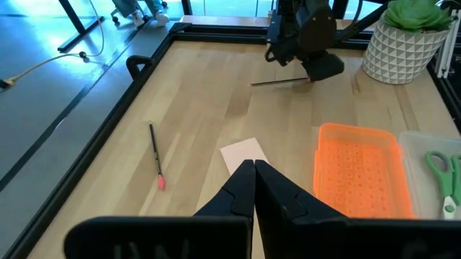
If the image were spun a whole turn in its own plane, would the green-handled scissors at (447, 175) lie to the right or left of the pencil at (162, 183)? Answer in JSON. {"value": "right"}
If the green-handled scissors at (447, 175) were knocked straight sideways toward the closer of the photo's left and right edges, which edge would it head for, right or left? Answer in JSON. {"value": "right"}
